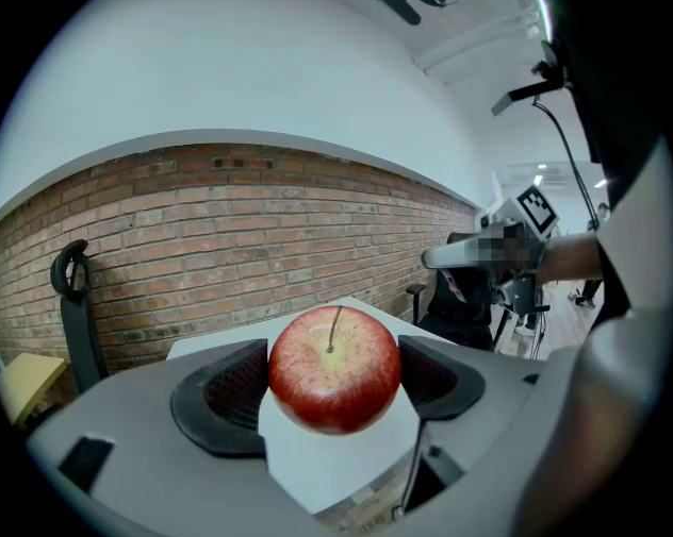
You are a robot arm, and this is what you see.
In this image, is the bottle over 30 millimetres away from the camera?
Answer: No bottle in view, so I can't say.
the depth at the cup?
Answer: No cup in view, so I can't say.
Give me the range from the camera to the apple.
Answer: 61 millimetres
